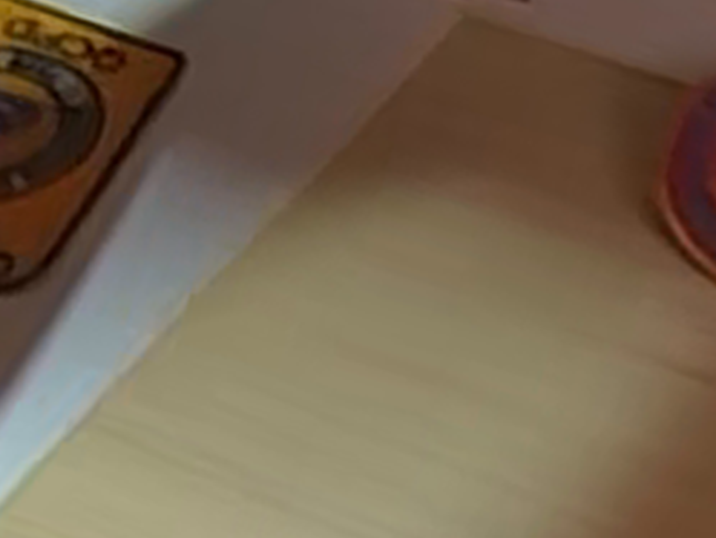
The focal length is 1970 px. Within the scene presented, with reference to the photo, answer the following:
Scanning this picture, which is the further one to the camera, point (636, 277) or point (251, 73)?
point (251, 73)

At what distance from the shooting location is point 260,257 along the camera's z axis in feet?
1.42

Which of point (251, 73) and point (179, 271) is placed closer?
point (179, 271)

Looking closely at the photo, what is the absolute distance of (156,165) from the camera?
0.45 metres

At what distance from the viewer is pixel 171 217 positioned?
1.440ft

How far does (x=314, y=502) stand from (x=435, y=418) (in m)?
0.03

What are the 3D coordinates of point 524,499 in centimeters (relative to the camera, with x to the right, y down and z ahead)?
(3.2, 4.5, 38.0)

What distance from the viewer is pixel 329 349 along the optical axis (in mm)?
417

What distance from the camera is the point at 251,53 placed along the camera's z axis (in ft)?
1.59

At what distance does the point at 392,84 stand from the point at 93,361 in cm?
11.1

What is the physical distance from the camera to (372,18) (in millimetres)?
491

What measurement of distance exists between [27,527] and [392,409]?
0.250ft

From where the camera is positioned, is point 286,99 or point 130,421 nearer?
point 130,421

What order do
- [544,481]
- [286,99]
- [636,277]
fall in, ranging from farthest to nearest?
[286,99]
[636,277]
[544,481]

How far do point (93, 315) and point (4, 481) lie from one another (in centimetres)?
4.7

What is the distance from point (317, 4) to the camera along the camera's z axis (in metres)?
0.50

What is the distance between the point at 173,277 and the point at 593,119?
0.11 meters

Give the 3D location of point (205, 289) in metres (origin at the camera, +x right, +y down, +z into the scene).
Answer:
(-0.032, 0.004, 0.423)

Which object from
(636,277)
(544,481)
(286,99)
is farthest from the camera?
(286,99)

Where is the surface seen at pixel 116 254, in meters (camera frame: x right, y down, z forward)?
(-0.051, -0.003, 0.430)

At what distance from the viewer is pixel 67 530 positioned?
1.243 feet

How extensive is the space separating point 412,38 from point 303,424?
12.3cm

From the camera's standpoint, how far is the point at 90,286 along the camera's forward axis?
1.390 ft
